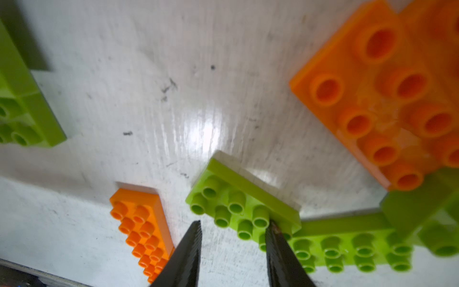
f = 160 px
Homework: in the wrist camera image, how far above or below the gripper axis is the stacked orange block at 387,99 (millimeters)? Answer in JSON. Positive means down.
Answer:
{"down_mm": -75}
I need to center on the stacked orange block at 387,99. Shift left or right? Answer in JSON.
Answer:
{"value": "right"}
how far from the green brick at 238,211 are the gripper tips right now
In millimeters, please. Answer in JSON.
Answer:
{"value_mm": 16}
